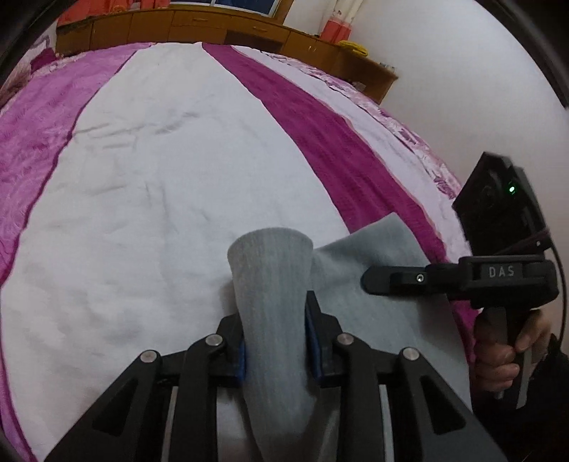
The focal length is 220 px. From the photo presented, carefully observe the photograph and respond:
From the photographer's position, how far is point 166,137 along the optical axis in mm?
186

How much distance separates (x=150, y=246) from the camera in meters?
0.12

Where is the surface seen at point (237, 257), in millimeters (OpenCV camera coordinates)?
(-20, 8, 110)

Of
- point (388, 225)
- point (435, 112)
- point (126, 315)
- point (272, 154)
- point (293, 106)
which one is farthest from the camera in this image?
point (435, 112)

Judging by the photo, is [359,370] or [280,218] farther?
[280,218]

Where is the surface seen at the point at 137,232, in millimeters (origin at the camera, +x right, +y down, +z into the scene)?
(-91, -6, 121)

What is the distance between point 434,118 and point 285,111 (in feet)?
5.48

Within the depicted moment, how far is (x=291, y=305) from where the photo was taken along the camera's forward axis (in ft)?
0.31

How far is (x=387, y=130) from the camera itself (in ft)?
1.60

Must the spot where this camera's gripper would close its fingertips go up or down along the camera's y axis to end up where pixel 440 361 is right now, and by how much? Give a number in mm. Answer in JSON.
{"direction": "down", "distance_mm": 72}

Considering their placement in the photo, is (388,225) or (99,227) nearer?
(99,227)

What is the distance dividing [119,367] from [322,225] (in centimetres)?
17.6

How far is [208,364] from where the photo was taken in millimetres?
68

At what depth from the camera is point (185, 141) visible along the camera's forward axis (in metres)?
0.19

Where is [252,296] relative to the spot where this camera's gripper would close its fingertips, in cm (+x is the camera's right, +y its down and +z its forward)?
(-1.1, -1.0, -3.3)

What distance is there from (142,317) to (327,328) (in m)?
0.10

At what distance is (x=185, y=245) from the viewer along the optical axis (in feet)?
0.42

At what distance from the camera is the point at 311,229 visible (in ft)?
0.57

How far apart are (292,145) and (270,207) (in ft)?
0.39

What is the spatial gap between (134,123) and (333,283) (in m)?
0.27

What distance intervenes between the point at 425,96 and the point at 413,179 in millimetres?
1650

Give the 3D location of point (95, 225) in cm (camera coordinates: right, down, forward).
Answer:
(-12.5, -1.1, 11.1)

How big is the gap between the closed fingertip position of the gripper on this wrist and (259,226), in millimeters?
54

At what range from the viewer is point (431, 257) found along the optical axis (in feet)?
0.73

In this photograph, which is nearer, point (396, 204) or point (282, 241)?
point (282, 241)

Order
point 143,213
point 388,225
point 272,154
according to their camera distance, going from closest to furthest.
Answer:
point 143,213 < point 388,225 < point 272,154

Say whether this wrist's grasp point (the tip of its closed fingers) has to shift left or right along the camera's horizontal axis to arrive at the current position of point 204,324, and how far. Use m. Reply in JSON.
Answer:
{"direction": "left", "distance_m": 0.039}
